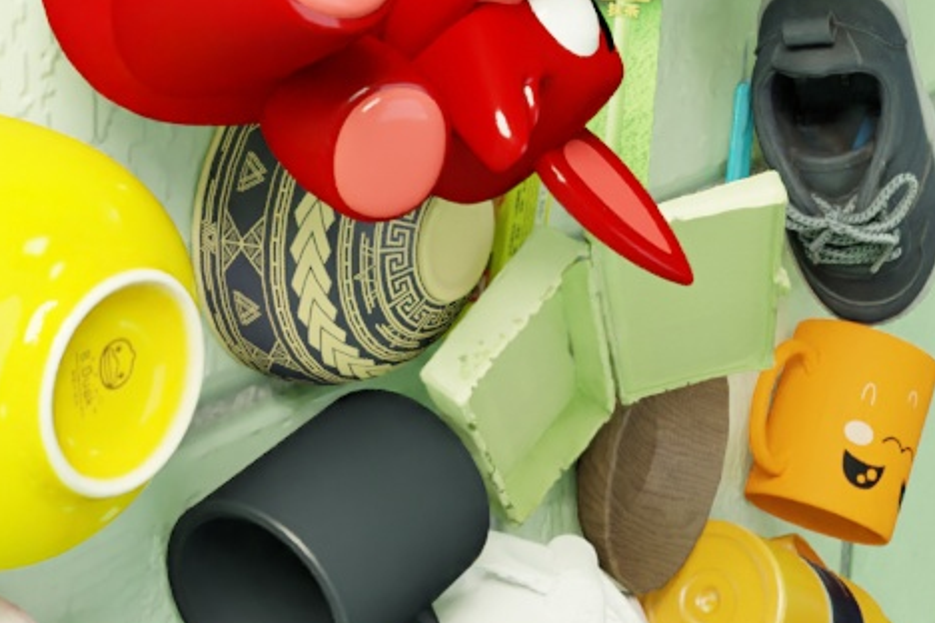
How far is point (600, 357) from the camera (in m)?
0.633
